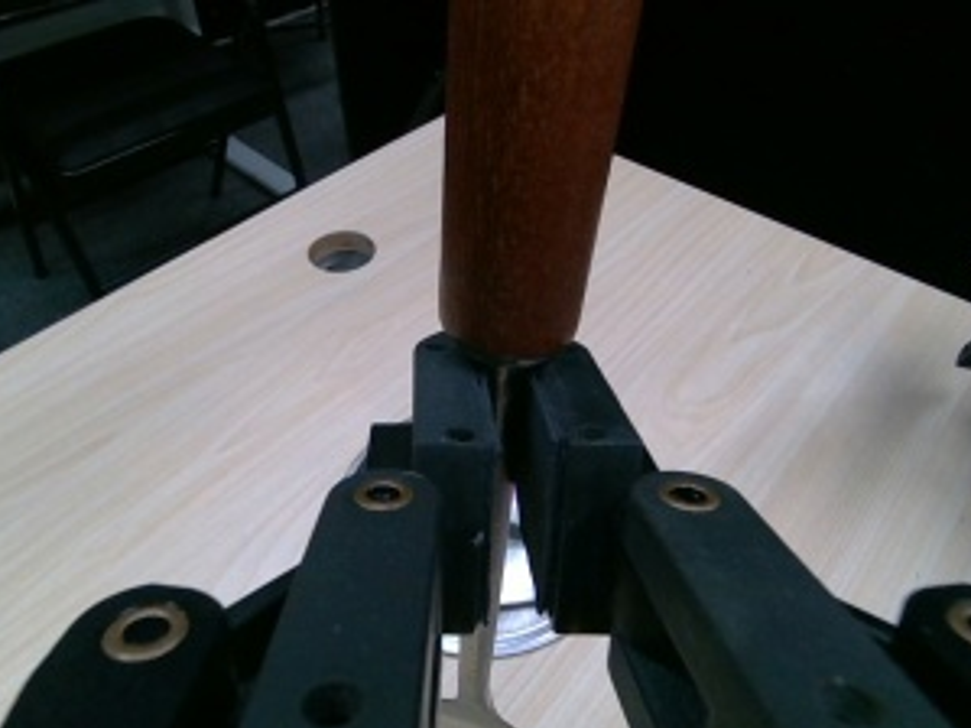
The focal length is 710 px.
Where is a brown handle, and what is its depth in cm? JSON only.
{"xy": [537, 50], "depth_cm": 7.3}
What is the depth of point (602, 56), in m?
0.074
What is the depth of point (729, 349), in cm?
45.0
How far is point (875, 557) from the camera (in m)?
0.353
